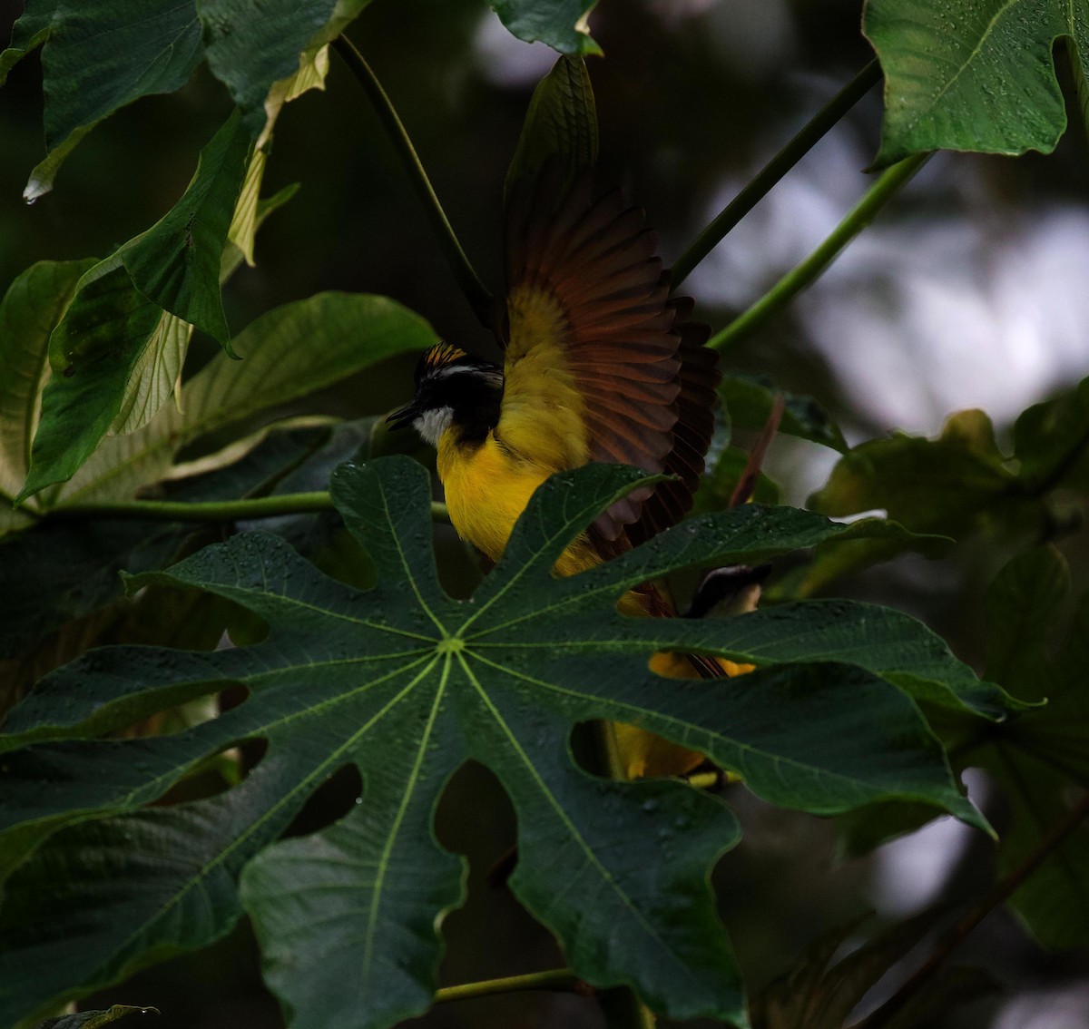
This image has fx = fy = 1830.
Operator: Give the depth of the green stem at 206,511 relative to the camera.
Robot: 76.7 centimetres
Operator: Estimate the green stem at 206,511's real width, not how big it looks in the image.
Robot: 0.8 centimetres
